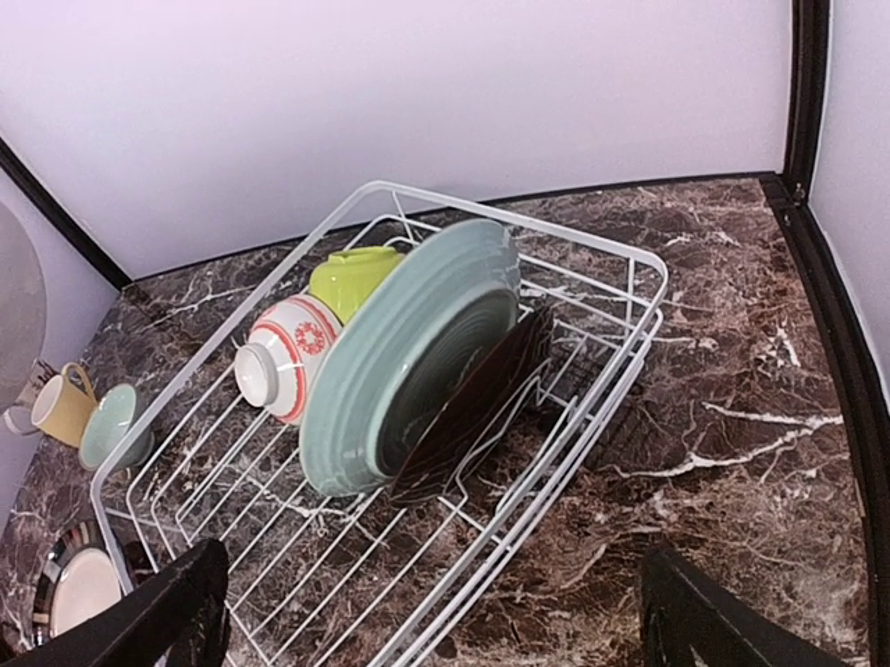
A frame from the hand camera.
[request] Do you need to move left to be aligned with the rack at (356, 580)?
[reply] yes
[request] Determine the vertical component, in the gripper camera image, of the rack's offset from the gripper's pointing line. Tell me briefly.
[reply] Around 22.8 centimeters down, I think.
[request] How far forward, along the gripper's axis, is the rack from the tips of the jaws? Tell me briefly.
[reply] 15.7 centimeters ahead.
